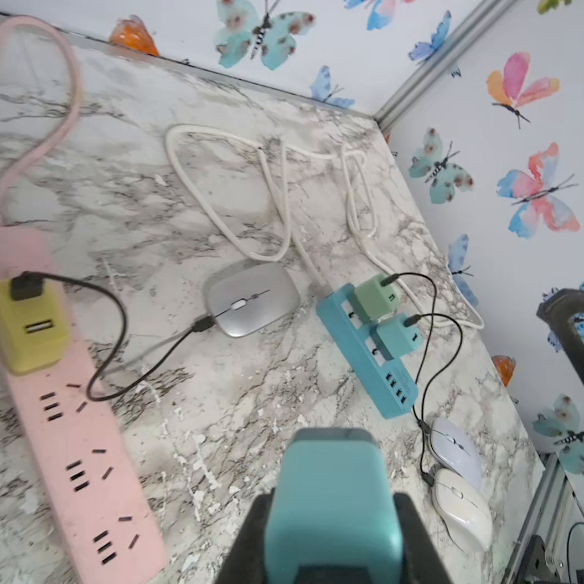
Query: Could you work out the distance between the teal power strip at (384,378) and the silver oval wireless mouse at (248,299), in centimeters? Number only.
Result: 18.5
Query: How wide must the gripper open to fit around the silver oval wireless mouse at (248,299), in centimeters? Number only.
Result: 5.7
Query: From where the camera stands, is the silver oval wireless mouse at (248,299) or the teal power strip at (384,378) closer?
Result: silver oval wireless mouse
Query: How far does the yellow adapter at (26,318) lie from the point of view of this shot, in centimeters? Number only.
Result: 19.4
